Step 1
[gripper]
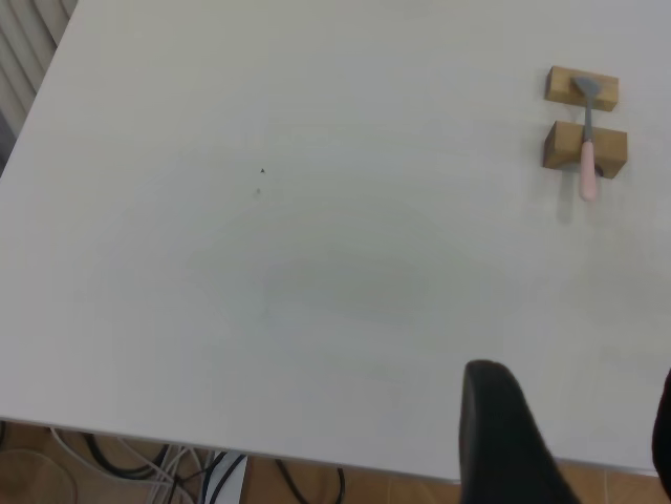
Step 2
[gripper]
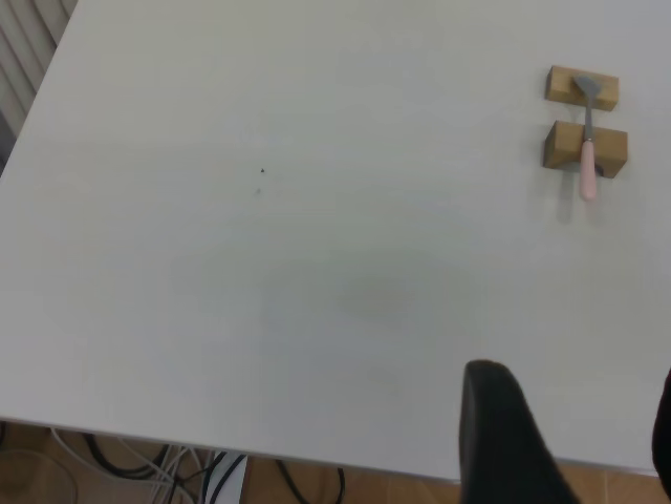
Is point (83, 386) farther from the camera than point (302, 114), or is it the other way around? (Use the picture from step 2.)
point (302, 114)
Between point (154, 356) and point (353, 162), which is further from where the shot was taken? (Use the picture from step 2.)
point (353, 162)
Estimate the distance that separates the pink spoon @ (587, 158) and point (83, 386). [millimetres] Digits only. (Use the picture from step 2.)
425
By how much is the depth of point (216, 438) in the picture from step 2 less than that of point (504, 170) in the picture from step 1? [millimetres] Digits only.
105
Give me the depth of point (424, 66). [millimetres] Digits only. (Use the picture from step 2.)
607
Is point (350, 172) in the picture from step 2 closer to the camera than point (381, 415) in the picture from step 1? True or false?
false
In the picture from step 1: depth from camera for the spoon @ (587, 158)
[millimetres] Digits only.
521
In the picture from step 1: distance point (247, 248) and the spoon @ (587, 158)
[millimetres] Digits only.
283
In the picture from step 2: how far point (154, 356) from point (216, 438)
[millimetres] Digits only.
78
